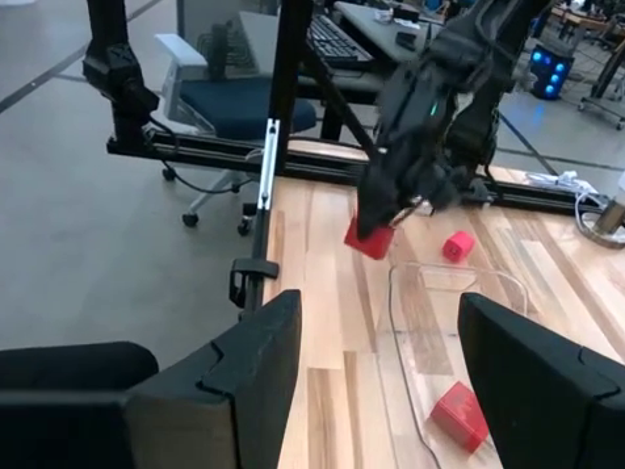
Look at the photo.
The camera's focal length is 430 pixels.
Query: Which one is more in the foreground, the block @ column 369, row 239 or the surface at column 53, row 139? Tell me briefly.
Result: the block @ column 369, row 239
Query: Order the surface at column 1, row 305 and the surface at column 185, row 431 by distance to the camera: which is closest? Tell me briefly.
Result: The surface at column 185, row 431 is closest.
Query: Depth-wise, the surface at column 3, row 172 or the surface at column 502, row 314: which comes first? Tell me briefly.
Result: Should be the surface at column 502, row 314.
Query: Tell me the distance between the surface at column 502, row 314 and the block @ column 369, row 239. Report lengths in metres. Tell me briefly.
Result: Close to 0.490 meters.
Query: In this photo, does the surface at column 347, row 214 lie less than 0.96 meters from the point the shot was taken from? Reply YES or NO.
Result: YES
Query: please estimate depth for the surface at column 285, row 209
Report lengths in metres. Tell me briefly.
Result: About 0.719 meters.
